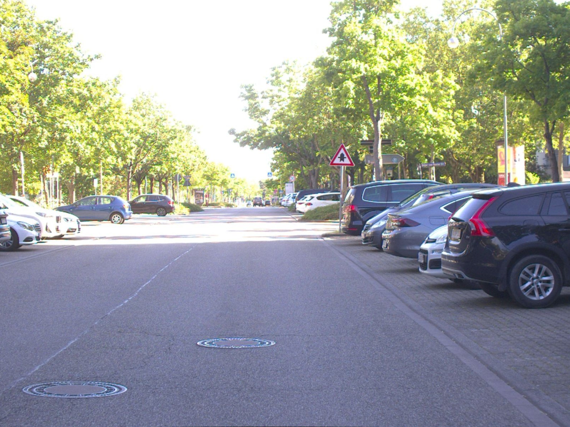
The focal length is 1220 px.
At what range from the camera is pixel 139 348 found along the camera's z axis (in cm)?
1192

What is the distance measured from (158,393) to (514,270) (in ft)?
22.2

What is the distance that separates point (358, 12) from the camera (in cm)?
4199

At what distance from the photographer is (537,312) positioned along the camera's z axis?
14883mm

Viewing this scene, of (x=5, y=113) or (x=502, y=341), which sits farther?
(x=5, y=113)

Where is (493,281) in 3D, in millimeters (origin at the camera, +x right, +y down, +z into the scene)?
(2574, 839, 15134)

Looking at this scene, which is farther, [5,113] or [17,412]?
[5,113]

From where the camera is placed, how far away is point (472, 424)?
8.11 m

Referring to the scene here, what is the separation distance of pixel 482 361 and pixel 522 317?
3.52 meters

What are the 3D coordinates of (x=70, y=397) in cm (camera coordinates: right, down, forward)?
(-160, 137, 908)

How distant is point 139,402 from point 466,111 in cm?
6045

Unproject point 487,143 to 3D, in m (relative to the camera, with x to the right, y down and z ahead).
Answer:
(11.58, -4.00, 69.93)

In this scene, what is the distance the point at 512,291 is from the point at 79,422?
311 inches

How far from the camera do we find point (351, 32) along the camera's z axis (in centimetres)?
4207

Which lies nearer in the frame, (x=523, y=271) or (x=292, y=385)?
(x=292, y=385)

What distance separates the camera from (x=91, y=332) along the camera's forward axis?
13.3 metres

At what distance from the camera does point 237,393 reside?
9.38 m

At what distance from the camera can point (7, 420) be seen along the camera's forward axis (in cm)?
821

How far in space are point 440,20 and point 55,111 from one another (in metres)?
29.8

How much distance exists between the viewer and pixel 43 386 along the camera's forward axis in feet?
31.3

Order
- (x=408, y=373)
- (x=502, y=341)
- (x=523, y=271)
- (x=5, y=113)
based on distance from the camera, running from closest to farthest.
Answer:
(x=408, y=373) < (x=502, y=341) < (x=523, y=271) < (x=5, y=113)

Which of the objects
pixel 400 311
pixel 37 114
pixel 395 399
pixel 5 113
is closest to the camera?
pixel 395 399

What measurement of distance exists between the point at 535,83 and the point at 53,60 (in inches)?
1180
